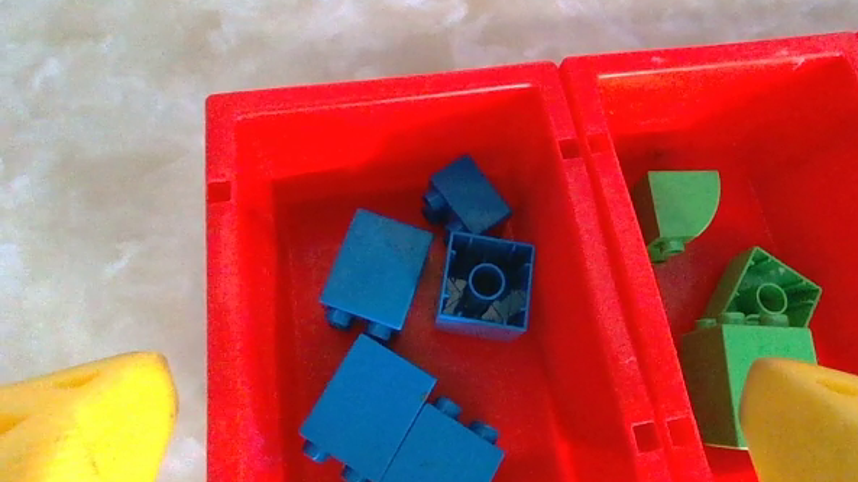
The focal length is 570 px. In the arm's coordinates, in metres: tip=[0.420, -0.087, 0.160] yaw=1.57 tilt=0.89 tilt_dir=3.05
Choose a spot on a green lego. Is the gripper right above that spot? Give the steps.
Green lego: at (676, 201)
Spot straight below the gripper: (418, 411)
Error right in the image ≈ 0.103 m
Error up in the image ≈ 0.080 m
Image right, in the arm's axes = (cos(yaw), sin(yaw)) = (cos(1.57), sin(1.57)) = (0.001, 1.000)
Image up, in the arm's axes = (-sin(yaw), cos(yaw)) = (-1.000, 0.001)
Move = error right × image right + error up × image up = 0.103 × (0.001, 1.000) + 0.080 × (-1.000, 0.001) = (-0.080, 0.103) m
Goal = tip + move = (0.420, -0.087) + (-0.080, 0.103) = (0.340, 0.016) m
Distance to move = √((-0.080)² + 0.103²) = 0.130 m
Lined up (within 0.02 m)? 0.130 ≥ 0.02, so no
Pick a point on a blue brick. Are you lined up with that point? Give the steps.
Blue brick: at (368, 407)
Spot straight below the gripper: (418, 411)
Error right in the image ≈ -0.017 m
Error up in the image ≈ 0.001 m
Image right, in the arm's axes = (cos(yaw), sin(yaw)) = (cos(1.57), sin(1.57)) = (0.001, 1.000)
Image up, in the arm's axes = (-sin(yaw), cos(yaw)) = (-1.000, 0.001)
Move = error right × image right + error up × image up = -0.017 × (0.001, 1.000) + 0.001 × (-1.000, 0.001) = (-0.001, -0.017) m
Goal = tip + move = (0.420, -0.087) + (-0.001, -0.017) = (0.419, -0.104) m
Distance to move = √((-0.001)² + (-0.017)²) = 0.017 m
Lined up (within 0.02 m)? 0.017 < 0.02, so yes
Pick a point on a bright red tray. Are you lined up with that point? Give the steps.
Bright red tray: at (799, 122)
Spot straight below the gripper: (418, 411)
Error right in the image ≈ 0.155 m
Error up in the image ≈ 0.113 m
Image right, in the arm's axes = (cos(yaw), sin(yaw)) = (cos(1.57), sin(1.57)) = (0.001, 1.000)
Image up, in the arm's axes = (-sin(yaw), cos(yaw)) = (-1.000, 0.001)
Move = error right × image right + error up × image up = 0.155 × (0.001, 1.000) + 0.113 × (-1.000, 0.001) = (-0.113, 0.155) m
Goal = tip + move = (0.420, -0.087) + (-0.113, 0.155) = (0.307, 0.068) m
Distance to move = √((-0.113)² + 0.155²) = 0.192 m
Lined up (within 0.02 m)? 0.192 ≥ 0.02, so no
